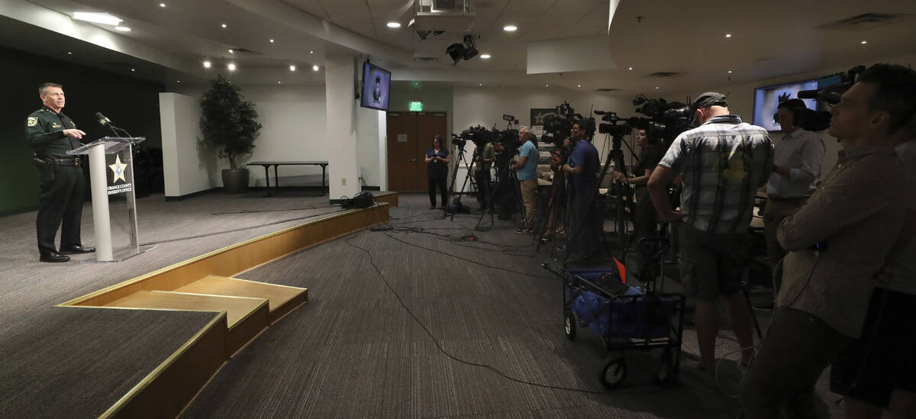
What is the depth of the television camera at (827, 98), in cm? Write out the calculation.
Edge pixels: (856, 66), (815, 131)
Physical size ≈ 33.9 cm
Apparent size = √((856 - 815)² + (131 - 66)²) = 77 px
Focal length ≈ 460 px
Distance = focal length · physical size / apparent size = 460 · 33.9 / 77 = 202.5 cm
